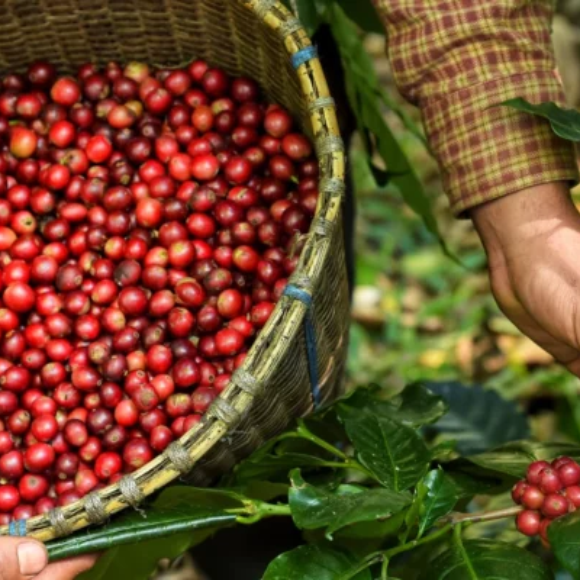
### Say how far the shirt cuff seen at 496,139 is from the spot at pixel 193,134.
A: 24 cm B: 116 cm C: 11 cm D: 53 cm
A

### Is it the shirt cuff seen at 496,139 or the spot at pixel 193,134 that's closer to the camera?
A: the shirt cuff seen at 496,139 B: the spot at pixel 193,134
A

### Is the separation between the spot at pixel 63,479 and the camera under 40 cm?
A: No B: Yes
A

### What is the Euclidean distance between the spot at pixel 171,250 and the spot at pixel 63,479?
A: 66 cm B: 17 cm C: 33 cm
B

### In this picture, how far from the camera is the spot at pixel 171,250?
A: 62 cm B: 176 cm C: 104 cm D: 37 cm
C

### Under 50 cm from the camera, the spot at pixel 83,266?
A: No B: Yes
A

